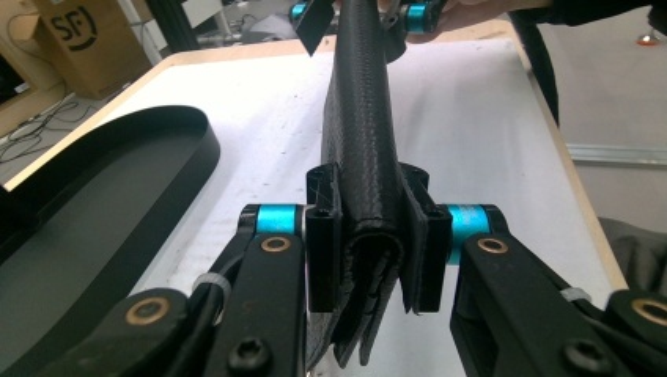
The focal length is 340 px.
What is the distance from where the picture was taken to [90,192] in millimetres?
323

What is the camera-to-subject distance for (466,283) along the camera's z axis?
7.7 cm

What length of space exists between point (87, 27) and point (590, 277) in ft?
8.70

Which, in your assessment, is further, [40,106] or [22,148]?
[40,106]

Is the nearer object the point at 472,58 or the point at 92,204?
the point at 92,204

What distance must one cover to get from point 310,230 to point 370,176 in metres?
0.03

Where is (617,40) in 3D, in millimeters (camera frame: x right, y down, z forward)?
(1232, -647, 1472)

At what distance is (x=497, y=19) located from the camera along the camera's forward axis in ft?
1.47

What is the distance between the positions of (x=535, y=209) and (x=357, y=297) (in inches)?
7.01

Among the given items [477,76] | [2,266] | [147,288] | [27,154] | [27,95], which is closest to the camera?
[147,288]

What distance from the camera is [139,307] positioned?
0.06 m

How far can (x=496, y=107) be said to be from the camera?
309 millimetres

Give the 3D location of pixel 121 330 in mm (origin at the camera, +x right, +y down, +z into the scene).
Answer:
(-34, 23, 55)

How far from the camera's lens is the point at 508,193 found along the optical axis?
234mm

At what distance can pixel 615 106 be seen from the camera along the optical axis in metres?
1.15

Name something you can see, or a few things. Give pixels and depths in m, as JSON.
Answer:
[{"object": "folded pouch", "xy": [362, 118], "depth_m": 0.120}]

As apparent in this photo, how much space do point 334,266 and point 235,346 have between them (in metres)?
0.04

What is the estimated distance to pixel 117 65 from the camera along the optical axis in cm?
221.3
